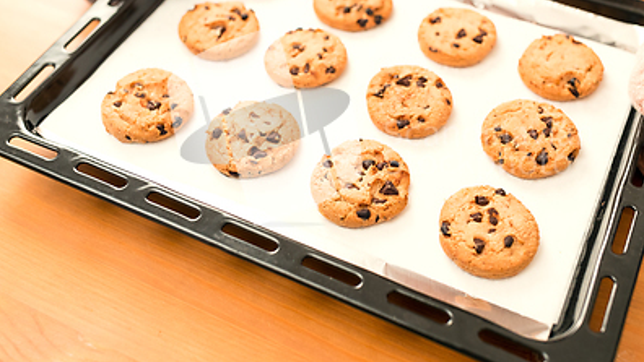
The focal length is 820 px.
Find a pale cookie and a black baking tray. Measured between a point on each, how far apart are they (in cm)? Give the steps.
Pale cookie: pixel (488, 232), depth ≈ 51.8 cm
Black baking tray: pixel (321, 268), depth ≈ 52.1 cm
Difference across the image ≈ 10.8 cm
Depth difference = 52.1 − 51.8 = 0.3 cm
Straight-line distance = √(difference across the image² + depth difference²) = √(10.8² + 0.3²) = 10.8 cm
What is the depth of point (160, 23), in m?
0.649
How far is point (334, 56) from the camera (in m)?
0.616
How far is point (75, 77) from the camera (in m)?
0.602
